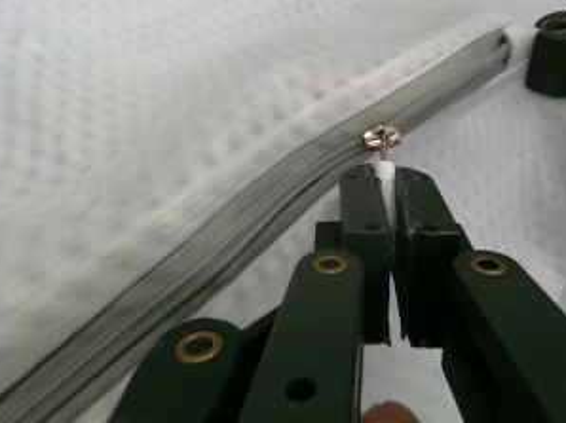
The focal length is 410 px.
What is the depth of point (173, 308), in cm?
9.5
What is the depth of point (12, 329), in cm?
9.1
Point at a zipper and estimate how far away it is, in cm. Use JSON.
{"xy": [76, 372], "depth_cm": 9.6}
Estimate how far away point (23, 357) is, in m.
0.09
